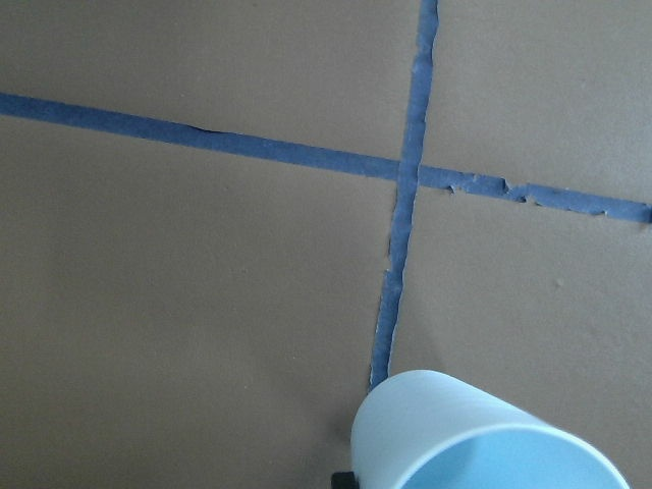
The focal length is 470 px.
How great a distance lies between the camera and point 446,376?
0.223 meters

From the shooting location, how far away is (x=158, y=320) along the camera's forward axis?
0.707 feet

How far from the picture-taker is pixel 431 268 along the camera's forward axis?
22.7cm

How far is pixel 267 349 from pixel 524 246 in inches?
5.25

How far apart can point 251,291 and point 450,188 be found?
0.107 metres

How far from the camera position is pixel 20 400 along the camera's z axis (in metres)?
0.209

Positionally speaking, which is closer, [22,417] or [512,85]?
[22,417]

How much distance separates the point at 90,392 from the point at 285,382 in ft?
0.287

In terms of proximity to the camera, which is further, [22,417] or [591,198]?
[591,198]

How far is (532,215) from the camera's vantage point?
232 mm

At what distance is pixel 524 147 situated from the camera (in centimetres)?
23.3

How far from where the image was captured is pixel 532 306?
0.756ft

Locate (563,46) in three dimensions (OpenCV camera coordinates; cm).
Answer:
(11.9, -10.1, 23.7)

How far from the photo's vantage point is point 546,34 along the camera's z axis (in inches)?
9.32

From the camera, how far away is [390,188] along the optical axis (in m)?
0.227

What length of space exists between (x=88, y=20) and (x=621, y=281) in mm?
285

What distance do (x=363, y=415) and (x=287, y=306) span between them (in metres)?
0.059

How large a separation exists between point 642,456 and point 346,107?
0.224 meters

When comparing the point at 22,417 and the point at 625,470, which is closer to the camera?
the point at 22,417

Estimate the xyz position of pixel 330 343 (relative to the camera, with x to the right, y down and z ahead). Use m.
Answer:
(0.002, 0.045, 0.222)

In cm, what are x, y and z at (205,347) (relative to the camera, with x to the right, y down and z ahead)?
(-5.5, 4.6, 21.7)
